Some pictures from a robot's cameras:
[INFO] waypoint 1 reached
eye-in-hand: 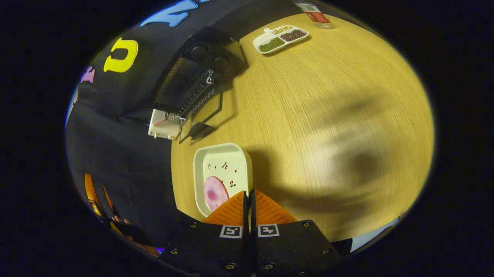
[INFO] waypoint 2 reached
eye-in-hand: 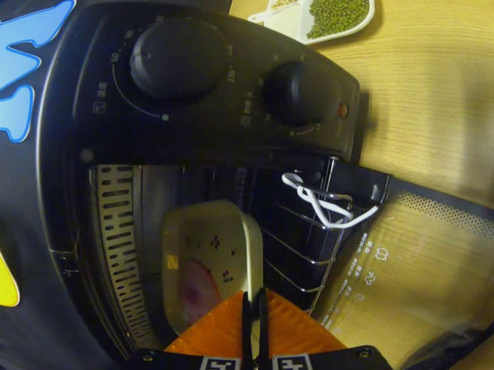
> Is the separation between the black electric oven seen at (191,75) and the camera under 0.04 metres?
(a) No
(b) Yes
(a) No
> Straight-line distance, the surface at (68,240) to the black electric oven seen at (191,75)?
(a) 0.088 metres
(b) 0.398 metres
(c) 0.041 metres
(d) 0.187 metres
(a) 0.088 metres
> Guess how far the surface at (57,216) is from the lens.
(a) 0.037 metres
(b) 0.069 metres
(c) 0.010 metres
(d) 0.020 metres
(b) 0.069 metres
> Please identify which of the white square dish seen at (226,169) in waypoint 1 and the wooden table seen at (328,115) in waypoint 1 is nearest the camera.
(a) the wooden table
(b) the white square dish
(a) the wooden table
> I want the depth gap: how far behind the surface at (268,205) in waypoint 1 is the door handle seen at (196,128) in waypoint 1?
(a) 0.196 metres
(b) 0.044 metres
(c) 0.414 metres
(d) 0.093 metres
(a) 0.196 metres
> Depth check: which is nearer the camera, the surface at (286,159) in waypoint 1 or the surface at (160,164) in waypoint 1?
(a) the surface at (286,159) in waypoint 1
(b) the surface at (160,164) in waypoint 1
(a) the surface at (286,159) in waypoint 1
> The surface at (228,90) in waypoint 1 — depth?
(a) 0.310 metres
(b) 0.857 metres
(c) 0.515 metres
(a) 0.310 metres
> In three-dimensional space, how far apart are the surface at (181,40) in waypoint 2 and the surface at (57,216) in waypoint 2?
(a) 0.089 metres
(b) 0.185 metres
(a) 0.089 metres
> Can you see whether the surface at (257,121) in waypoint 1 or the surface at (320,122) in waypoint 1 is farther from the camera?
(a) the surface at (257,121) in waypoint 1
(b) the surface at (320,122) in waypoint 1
(a) the surface at (257,121) in waypoint 1
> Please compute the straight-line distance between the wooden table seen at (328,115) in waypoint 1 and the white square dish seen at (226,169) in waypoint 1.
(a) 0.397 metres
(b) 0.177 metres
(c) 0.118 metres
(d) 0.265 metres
(b) 0.177 metres
